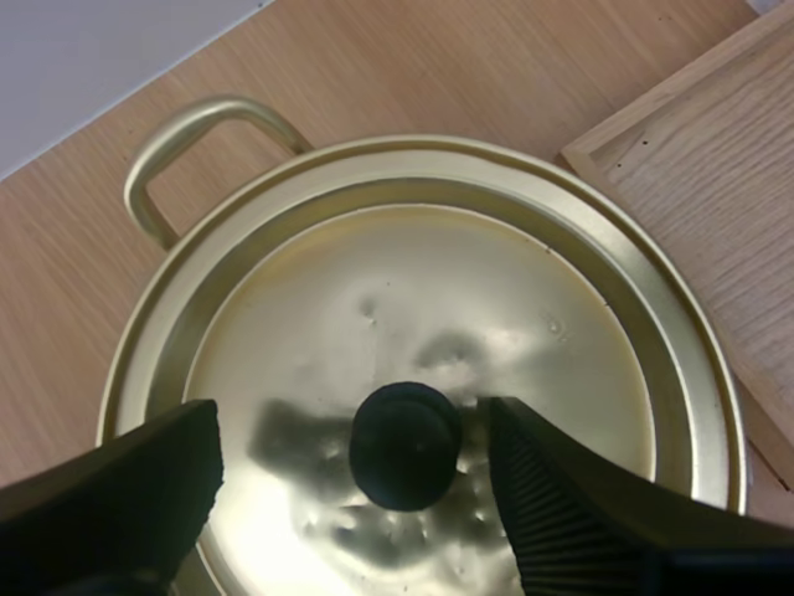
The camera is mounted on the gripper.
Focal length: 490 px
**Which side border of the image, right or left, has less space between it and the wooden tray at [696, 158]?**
right

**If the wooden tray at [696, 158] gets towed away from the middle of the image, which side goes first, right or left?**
right

